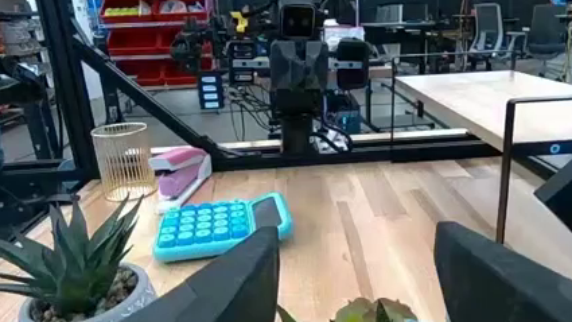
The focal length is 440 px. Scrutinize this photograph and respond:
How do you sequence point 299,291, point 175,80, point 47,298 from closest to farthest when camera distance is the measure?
point 47,298 → point 299,291 → point 175,80

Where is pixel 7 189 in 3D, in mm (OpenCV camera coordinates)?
(-486, 50, 792)

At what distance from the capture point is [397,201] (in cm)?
58.7

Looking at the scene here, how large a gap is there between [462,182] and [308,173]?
24.3 cm

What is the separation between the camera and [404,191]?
2.021ft

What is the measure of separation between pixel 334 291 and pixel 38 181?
610mm

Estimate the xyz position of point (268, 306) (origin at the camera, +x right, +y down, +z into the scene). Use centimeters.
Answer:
(-0.3, 3.0, 9.0)

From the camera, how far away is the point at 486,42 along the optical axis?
4.20m

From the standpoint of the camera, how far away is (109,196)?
0.68 m

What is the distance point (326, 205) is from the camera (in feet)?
1.94

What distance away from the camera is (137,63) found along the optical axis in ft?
17.27

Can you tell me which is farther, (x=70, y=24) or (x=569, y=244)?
(x=70, y=24)

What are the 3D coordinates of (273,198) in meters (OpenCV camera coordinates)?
(-0.014, 0.048, 0.554)

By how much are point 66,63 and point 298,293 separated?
54.2 centimetres

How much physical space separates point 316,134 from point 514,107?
0.47m

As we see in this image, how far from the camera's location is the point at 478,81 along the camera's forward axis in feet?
1.98

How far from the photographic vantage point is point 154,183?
2.291ft

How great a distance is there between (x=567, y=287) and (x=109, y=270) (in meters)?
0.30

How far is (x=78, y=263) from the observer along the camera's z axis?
0.990ft

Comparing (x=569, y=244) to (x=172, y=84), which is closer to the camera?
(x=569, y=244)

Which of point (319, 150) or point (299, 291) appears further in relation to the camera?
point (319, 150)

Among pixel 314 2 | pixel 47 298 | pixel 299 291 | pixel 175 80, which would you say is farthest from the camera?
pixel 175 80

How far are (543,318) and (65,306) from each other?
30.9 cm
